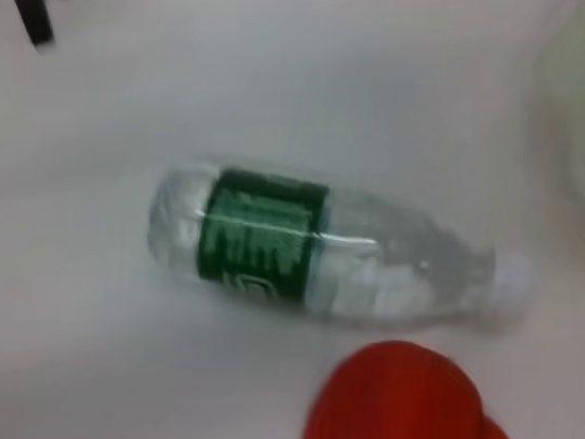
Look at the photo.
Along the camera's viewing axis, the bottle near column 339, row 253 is 30 centimetres out.
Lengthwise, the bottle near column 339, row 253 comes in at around 18 centimetres.
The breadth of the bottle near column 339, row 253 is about 6 centimetres.
